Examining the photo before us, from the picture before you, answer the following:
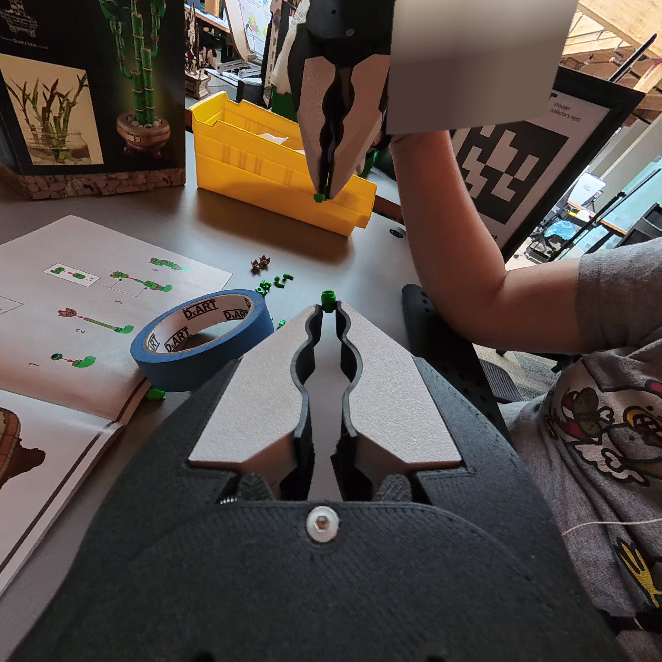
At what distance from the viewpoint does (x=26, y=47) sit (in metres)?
0.23

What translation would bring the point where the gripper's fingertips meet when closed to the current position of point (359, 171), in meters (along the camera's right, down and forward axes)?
(0.025, -0.121, 0.083)

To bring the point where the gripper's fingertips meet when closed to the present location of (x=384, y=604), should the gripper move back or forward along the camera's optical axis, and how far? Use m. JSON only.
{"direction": "back", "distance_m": 0.111}

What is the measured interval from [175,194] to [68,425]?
0.35m

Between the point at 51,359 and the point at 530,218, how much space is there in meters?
0.70

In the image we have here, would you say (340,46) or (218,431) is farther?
(340,46)

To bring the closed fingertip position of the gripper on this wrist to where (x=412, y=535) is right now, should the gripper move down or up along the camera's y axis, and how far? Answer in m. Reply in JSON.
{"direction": "down", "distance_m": 0.050}

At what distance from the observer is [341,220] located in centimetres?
48.8

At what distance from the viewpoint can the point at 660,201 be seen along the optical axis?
3621 millimetres

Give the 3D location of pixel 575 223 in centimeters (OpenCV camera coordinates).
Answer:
(305.5, -133.5, 346.3)

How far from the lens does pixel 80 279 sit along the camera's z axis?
24.7 centimetres

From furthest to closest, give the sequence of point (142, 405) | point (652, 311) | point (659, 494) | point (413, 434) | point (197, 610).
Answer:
point (652, 311) → point (659, 494) → point (142, 405) → point (413, 434) → point (197, 610)

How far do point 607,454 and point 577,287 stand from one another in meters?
0.16

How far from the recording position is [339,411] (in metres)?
0.25

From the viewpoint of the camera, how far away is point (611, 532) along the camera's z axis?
22.8 cm

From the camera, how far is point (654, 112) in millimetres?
4743

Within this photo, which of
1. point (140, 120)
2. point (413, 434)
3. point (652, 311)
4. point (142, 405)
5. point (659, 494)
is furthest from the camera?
point (140, 120)

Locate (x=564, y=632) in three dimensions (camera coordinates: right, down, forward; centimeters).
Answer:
(3.3, 4.2, 3.9)

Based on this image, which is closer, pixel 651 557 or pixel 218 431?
pixel 218 431

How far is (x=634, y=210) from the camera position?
12.036 feet

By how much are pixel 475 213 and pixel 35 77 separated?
1.441 ft

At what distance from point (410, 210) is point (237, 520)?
336mm

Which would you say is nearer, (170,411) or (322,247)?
(170,411)

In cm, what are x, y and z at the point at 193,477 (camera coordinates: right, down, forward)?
(-3.0, 3.2, 6.2)

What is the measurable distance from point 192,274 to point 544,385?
2148 millimetres

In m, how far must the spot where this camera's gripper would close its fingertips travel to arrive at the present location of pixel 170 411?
0.14

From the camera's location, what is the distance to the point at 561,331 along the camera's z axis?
0.30 m
